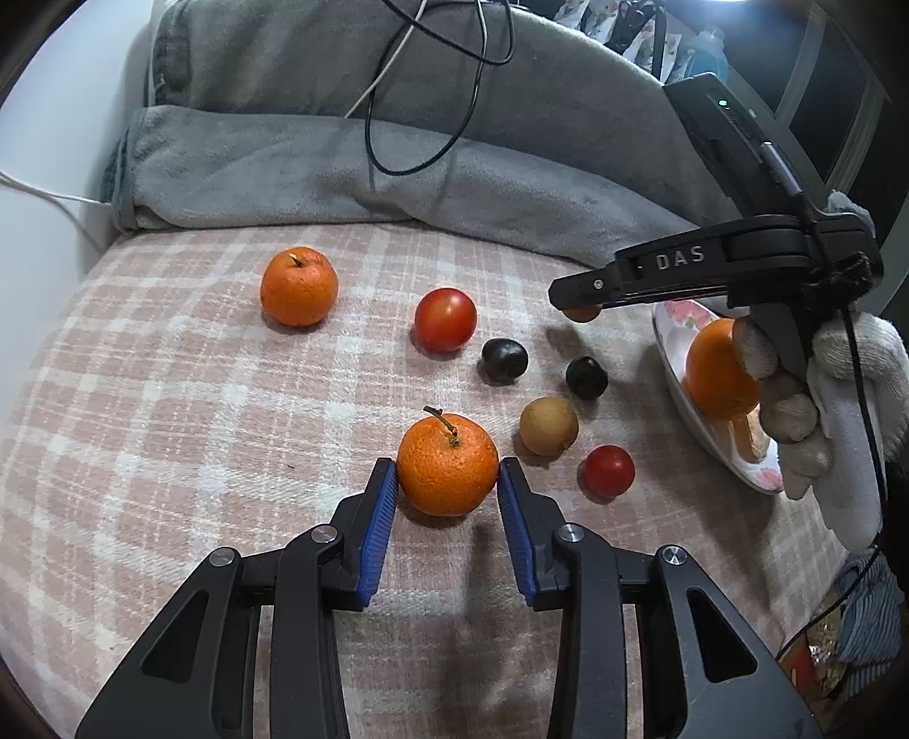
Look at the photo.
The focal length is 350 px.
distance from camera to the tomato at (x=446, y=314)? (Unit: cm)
16.5
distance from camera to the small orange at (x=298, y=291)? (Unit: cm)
14.8
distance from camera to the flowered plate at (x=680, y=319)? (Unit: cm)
23.9
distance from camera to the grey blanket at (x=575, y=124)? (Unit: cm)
22.7
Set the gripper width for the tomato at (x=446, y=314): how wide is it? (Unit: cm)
3.1
